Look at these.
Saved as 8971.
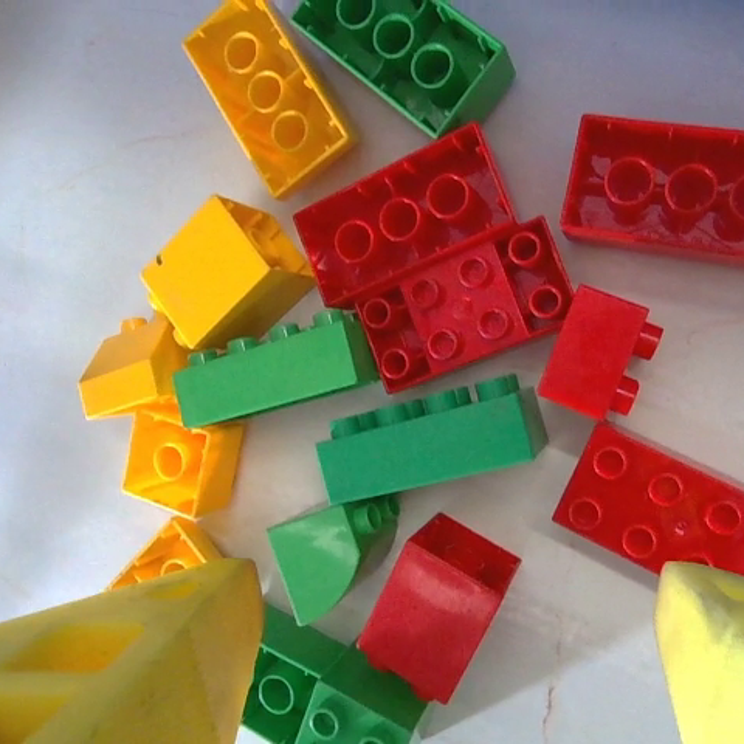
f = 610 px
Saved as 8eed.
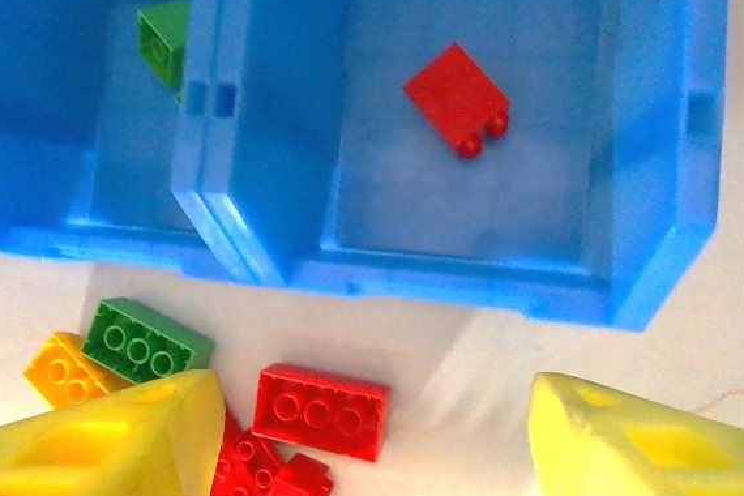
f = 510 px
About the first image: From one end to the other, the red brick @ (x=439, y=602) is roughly 1.9 in.
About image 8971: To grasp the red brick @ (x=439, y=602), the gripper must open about 1.2 in.
